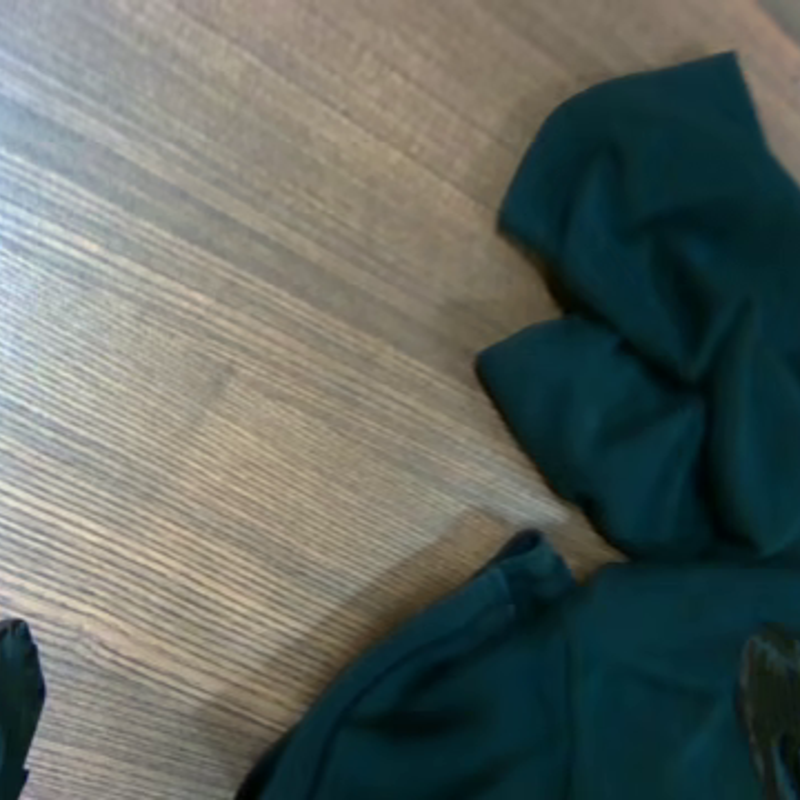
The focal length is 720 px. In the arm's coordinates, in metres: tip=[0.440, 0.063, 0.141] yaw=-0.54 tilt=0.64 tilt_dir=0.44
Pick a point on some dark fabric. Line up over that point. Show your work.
Dark fabric: pixel (732, 403)
Spot straight below the gripper: (212, 530)
Gap right in the image ≈ 0.192 m
Gap up in the image ≈ 0.045 m
Image right, in the arm's axes = (cos(yaw), sin(yaw)) = (cos(-0.54), sin(-0.54)) = (0.858, -0.514)
Image up, in the arm's axes = (-sin(yaw), cos(yaw)) = (0.514, 0.858)
Move = gap right × image right + gap up × image up = 0.192 × (0.858, -0.514) + 0.045 × (0.514, 0.858) = (0.188, -0.060) m
Goal = tip + move = (0.440, 0.063) + (0.188, -0.060) = (0.628, 0.003) m
Distance to move = √(0.188² + (-0.060)²) = 0.197 m
Lined up already (within 0.02 m)? 0.197 ≥ 0.02, so no
